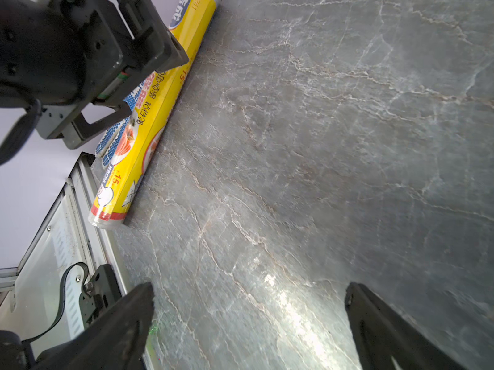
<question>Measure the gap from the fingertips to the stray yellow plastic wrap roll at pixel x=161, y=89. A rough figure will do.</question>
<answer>Around 23 centimeters to the stray yellow plastic wrap roll at pixel x=161, y=89.</answer>
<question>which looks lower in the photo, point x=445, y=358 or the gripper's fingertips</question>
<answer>Point x=445, y=358 is lower in the photo.</answer>
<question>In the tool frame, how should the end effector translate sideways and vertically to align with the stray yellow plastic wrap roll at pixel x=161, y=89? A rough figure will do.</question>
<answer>The in-plane displacement from the gripper axis to the stray yellow plastic wrap roll at pixel x=161, y=89 amounts to 10 centimeters left and 7 centimeters up.</answer>
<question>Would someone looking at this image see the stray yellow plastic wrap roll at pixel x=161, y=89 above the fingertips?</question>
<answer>Yes.</answer>
